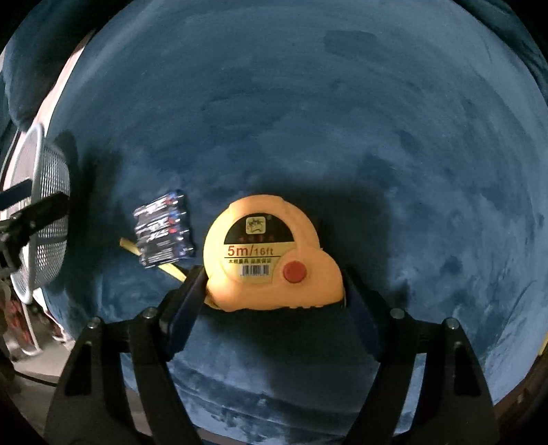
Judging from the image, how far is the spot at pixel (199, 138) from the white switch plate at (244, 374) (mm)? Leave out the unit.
white switch plate not visible
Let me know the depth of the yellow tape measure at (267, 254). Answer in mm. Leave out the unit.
104
